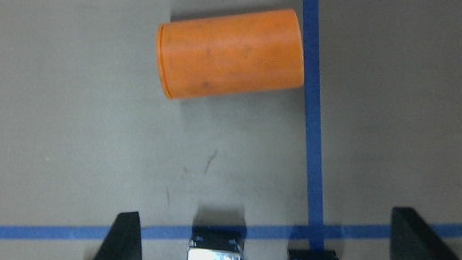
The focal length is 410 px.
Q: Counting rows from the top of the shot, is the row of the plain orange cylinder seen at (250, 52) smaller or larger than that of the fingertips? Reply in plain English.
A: The row number is smaller for the plain orange cylinder seen at (250, 52).
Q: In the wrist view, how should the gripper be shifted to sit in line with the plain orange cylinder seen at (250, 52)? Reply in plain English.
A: Roughly 0.002 metres to the left and 0.061 metres up.
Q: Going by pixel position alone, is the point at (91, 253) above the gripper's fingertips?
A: No.
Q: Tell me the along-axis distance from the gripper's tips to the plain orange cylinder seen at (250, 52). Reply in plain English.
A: That'd be 0.069 metres.
